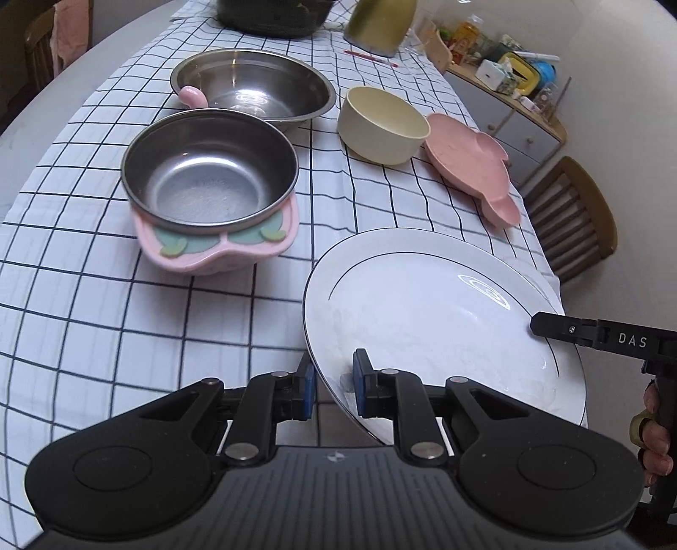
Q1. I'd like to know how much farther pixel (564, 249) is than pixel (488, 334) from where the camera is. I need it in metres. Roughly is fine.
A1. 0.66 m.

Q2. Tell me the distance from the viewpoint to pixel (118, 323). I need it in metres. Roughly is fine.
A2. 0.19 m.

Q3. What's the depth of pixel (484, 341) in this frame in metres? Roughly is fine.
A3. 0.20 m.

